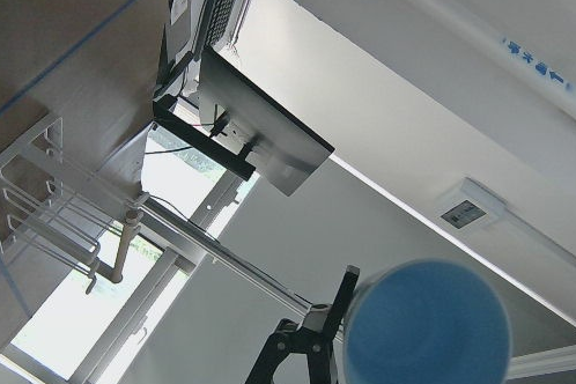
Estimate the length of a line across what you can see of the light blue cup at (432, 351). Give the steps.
Physical span: about 8.4 cm
Edges: (344, 351), (510, 351)
Span in pixels = 510 - 344 = 166 px
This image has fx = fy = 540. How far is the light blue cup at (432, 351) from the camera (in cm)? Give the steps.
Depth = focal length * physical span / span in pixels = 540 * 8.4 / 166 = 27.3 cm
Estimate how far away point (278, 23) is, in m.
2.478
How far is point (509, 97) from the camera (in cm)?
244.0
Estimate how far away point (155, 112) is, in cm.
123.4
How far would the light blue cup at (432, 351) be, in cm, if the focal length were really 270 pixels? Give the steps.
Depth = focal length * physical span / span in pixels = 270 * 8.4 / 166 = 13.7 cm
